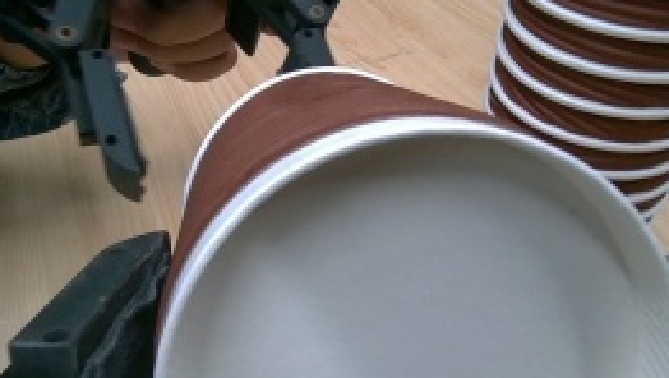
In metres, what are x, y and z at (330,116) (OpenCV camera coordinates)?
(-0.001, -0.010, 0.077)

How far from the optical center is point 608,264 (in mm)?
76

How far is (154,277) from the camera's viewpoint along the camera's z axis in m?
0.089

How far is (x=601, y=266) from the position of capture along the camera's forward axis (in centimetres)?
7.6

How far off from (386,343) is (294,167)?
0.029 metres

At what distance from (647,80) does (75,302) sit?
0.600 ft

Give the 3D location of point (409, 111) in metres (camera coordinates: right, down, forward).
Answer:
(0.009, -0.010, 0.070)

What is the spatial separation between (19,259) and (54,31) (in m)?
0.236

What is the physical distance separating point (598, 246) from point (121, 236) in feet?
1.086

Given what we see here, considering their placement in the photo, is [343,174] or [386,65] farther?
[386,65]

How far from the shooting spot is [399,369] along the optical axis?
0.076 m

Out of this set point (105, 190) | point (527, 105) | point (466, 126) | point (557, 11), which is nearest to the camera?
point (466, 126)

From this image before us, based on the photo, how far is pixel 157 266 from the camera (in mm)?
91

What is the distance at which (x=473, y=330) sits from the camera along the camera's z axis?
7.6 centimetres

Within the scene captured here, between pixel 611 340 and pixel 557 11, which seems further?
pixel 557 11

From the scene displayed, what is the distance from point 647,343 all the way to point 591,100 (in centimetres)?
14.1

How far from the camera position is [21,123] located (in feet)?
1.076

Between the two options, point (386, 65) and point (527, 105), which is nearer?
point (527, 105)

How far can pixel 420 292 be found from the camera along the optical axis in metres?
0.075

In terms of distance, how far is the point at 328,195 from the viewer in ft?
0.234

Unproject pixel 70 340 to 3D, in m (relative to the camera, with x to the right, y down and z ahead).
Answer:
(-0.032, 0.019, 0.066)

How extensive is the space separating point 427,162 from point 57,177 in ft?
1.280

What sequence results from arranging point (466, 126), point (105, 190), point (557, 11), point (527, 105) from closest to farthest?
1. point (466, 126)
2. point (557, 11)
3. point (527, 105)
4. point (105, 190)
